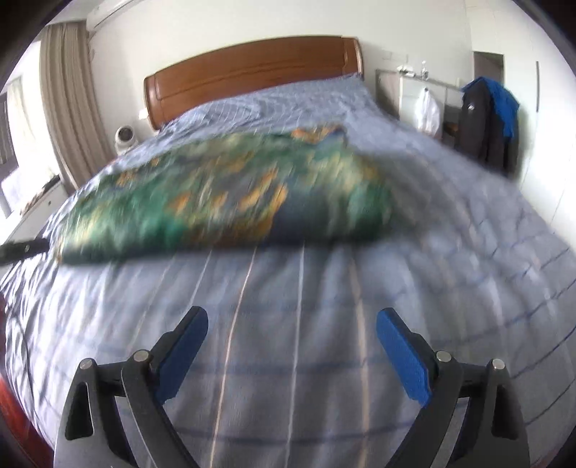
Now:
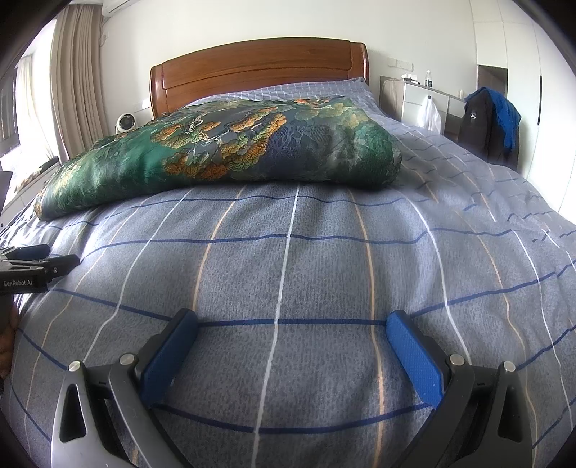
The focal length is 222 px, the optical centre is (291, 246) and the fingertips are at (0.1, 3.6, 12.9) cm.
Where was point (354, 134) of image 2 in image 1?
[348, 200]
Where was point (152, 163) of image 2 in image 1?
[171, 233]
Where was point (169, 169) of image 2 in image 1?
[188, 239]
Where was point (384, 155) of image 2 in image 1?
[375, 218]
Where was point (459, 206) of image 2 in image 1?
[444, 253]
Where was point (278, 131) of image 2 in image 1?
[281, 207]
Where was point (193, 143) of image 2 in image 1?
[208, 217]
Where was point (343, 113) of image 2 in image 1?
[339, 175]
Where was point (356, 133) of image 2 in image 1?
[350, 198]
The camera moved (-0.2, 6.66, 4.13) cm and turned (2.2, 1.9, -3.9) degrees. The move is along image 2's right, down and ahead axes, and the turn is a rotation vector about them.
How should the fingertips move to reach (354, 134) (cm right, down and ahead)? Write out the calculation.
In image 1: (348, 200)
Lens distortion: too large to triangulate
Depth: about 17.8 cm
Right of the camera: about 5.7 cm
Down from the camera: about -10.2 cm
Offset = (right, down, depth) - fingertips = (5.7, -10.2, 17.8) - (0.1, 3.6, 12.9) = (5.6, -13.8, 4.9) cm
If I closed now, would that point be between the fingertips? no
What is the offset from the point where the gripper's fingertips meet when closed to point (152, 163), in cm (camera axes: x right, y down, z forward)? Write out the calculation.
In image 1: (171, 233)
Lens distortion: too large to triangulate
Depth: about 17.8 cm
Right of the camera: about -13.9 cm
Down from the camera: about -8.3 cm
Offset = (right, down, depth) - fingertips = (-13.9, -8.3, 17.8) - (0.1, 3.6, 12.9) = (-14.0, -11.9, 4.9) cm
If I closed now, would that point be between the fingertips? no
